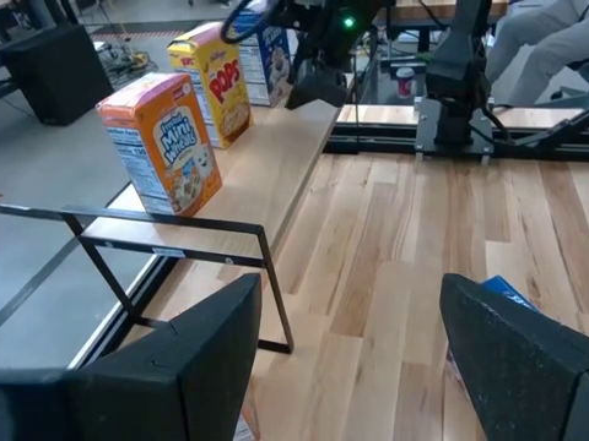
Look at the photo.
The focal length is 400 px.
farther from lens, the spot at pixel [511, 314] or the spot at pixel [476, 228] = the spot at pixel [476, 228]
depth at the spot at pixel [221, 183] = 43 cm
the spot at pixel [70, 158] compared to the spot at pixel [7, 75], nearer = the spot at pixel [70, 158]
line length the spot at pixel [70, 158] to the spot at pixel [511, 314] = 305 cm
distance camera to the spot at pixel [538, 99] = 222 cm
